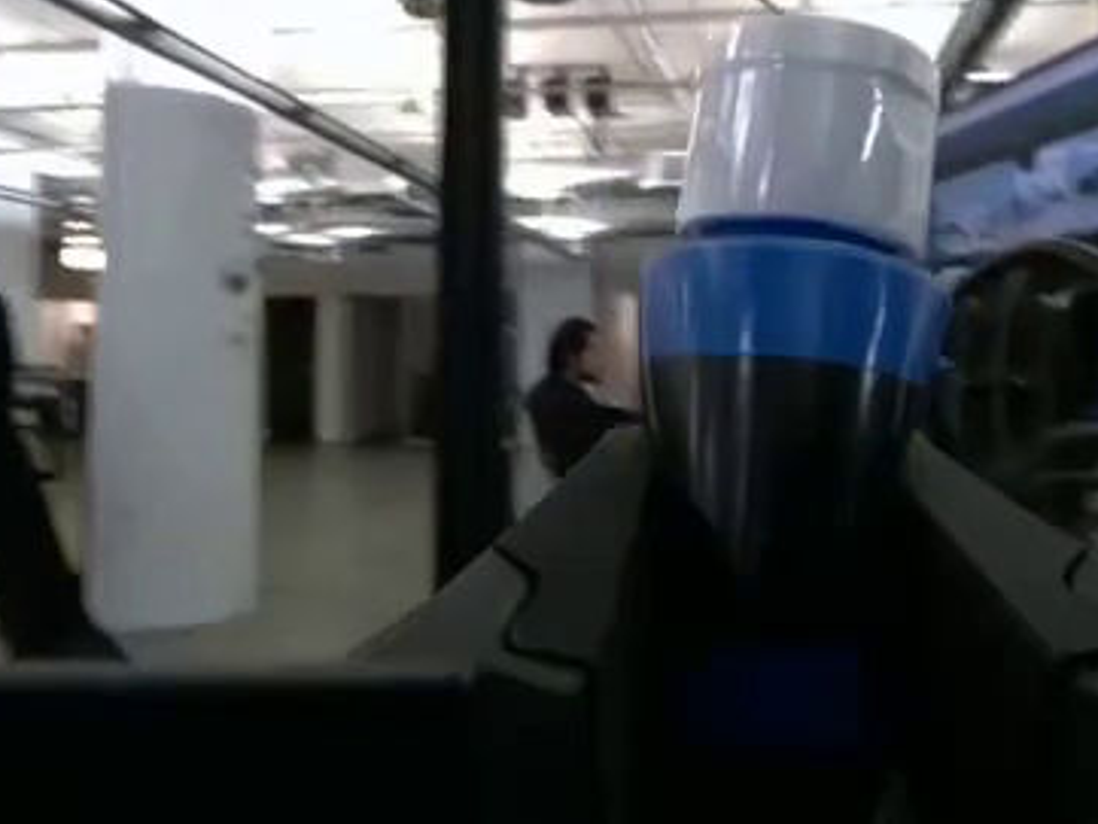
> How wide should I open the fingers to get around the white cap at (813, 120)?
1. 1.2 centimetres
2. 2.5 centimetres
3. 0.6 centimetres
2. 2.5 centimetres
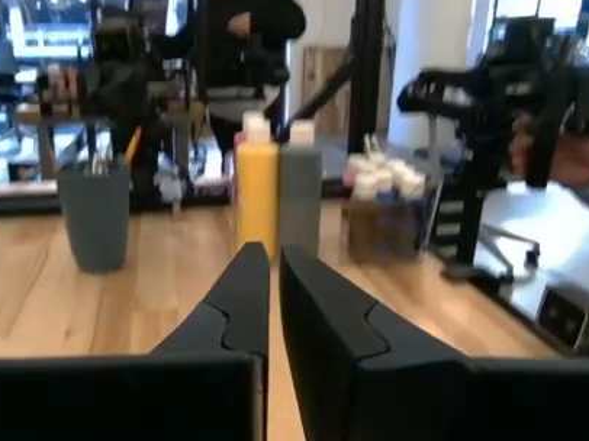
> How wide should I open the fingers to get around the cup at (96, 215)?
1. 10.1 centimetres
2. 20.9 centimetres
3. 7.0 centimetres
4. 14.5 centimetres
3. 7.0 centimetres
